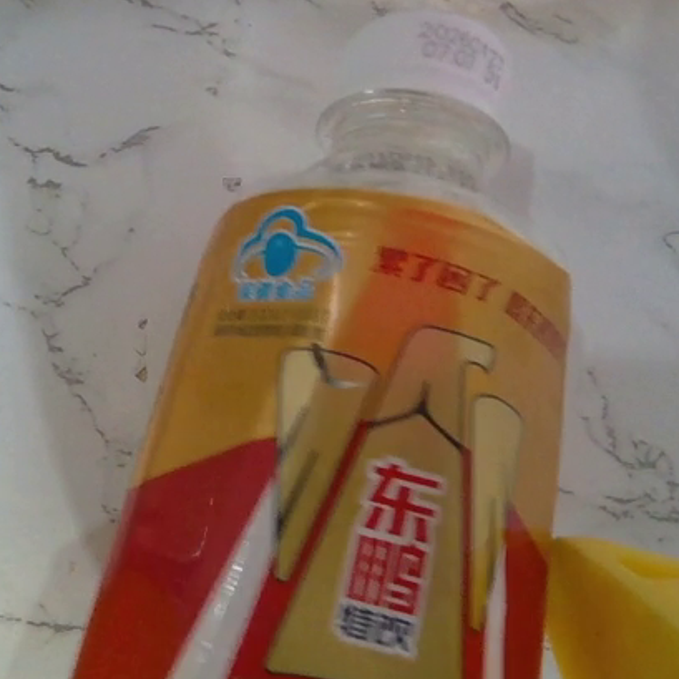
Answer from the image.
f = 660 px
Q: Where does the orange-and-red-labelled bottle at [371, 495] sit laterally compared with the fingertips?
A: Right by 13 millimetres
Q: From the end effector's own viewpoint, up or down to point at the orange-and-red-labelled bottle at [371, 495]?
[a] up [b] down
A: a
